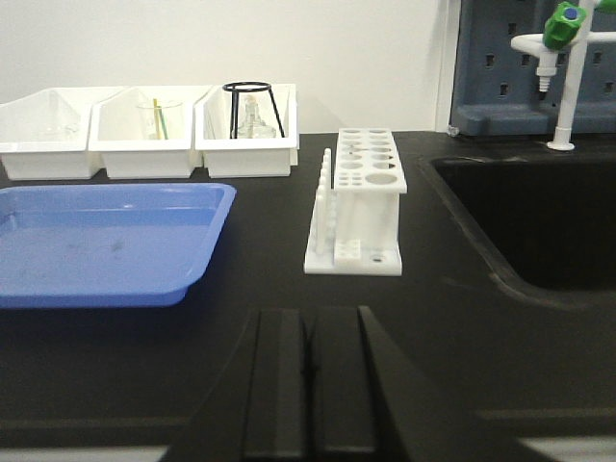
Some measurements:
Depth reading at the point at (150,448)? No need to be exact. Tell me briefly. About 33 centimetres.
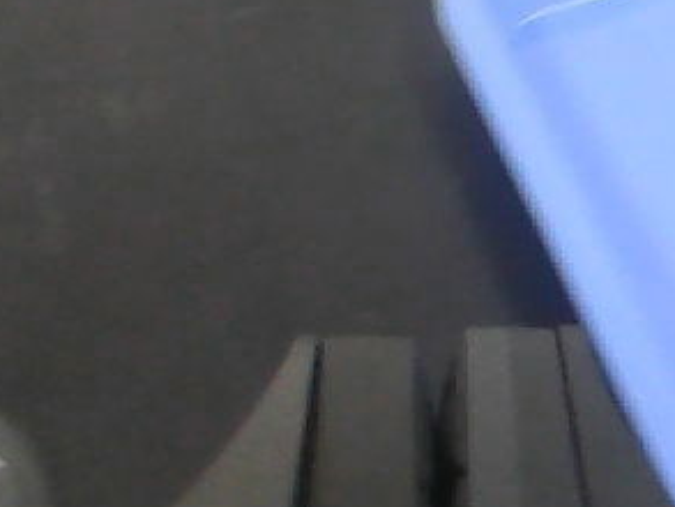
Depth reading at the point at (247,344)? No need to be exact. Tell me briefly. About 35 centimetres.
